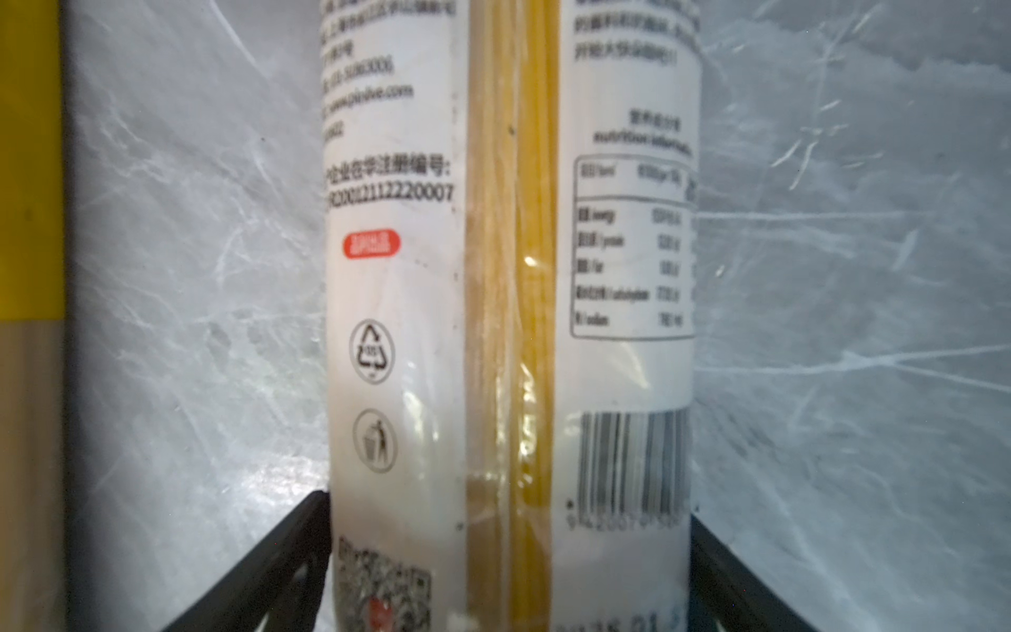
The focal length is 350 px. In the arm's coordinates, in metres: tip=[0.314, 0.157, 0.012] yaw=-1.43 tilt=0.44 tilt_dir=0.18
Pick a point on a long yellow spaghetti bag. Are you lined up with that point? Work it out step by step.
Long yellow spaghetti bag: at (511, 117)
Spot straight below the gripper: (497, 503)
Error right in the image ≈ 0.002 m
Error up in the image ≈ 0.084 m
Image right, in the arm's axes = (cos(yaw), sin(yaw)) = (cos(-1.43), sin(-1.43)) = (0.140, -0.990)
Image up, in the arm's axes = (-sin(yaw), cos(yaw)) = (0.990, 0.140)
Move = error right × image right + error up × image up = 0.002 × (0.140, -0.990) + 0.084 × (0.990, 0.140) = (0.083, 0.010) m
New position = tip + move = (0.314, 0.157) + (0.083, 0.010) = (0.397, 0.167) m
Distance to move = √(0.083² + 0.010²) = 0.084 m
Lined up (within 0.02 m)? 0.084 ≥ 0.02, so no
